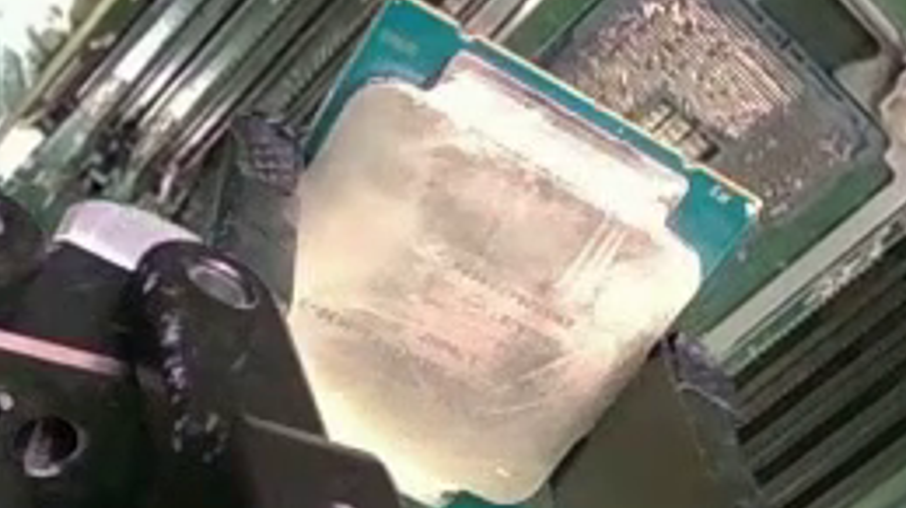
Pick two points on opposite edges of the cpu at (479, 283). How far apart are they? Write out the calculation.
Physical span ≈ 4.1 cm
Edge pixels: (302, 177), (629, 374)
Span in pixels = √((629 − 302)² + (374 − 177)²) = 382 px
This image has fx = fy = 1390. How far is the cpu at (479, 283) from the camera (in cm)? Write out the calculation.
Distance from the camera = focal length × physical span / span in pixels = 1390 × 4.1 / 382 = 14.9 cm
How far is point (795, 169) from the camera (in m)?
0.23
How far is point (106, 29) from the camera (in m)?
0.21
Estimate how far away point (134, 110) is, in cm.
21.9
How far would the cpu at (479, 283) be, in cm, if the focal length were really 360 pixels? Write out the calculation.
Distance from the camera = focal length × physical span / span in pixels = 360 × 4.1 / 382 = 3.9 cm
